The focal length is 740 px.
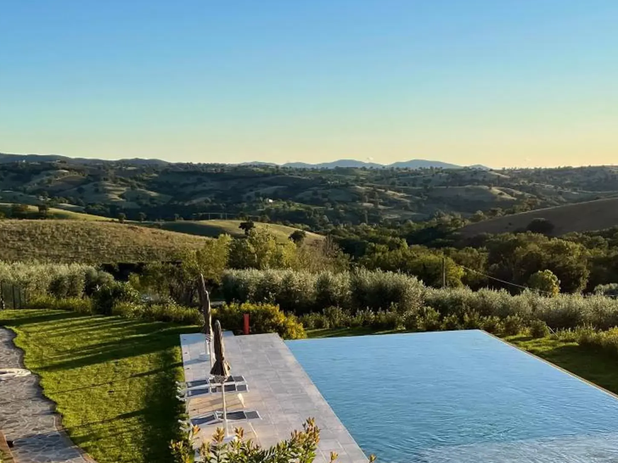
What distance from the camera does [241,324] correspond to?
1757 cm

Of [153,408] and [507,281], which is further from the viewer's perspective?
[507,281]

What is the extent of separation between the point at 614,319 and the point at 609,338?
8.78 ft

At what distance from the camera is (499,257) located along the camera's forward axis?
1586 inches

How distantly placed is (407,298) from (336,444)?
36.9ft

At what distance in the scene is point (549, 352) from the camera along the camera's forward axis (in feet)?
48.6

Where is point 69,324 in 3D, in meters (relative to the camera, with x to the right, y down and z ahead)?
(-5.53, 2.25, 18.11)

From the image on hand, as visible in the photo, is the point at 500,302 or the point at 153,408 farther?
the point at 500,302

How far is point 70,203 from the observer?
70.9 meters

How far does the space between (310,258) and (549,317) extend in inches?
496

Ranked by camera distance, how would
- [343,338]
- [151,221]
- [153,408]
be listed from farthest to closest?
[151,221]
[343,338]
[153,408]

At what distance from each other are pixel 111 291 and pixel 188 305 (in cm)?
199

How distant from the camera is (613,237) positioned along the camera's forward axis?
1822 inches

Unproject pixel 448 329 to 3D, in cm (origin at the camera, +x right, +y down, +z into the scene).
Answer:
(343, 241, 1782)

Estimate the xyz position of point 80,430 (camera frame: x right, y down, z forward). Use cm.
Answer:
(-290, 259, 978)

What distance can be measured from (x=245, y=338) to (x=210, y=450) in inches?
481

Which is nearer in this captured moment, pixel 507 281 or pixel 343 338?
pixel 343 338

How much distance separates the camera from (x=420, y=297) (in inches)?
786

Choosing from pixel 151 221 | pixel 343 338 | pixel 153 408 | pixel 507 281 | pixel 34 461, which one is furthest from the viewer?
pixel 151 221

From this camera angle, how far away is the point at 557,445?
9.04 m

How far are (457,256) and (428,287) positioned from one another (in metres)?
13.9

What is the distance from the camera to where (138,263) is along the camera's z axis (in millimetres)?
31804

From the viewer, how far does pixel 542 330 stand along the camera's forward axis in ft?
54.4
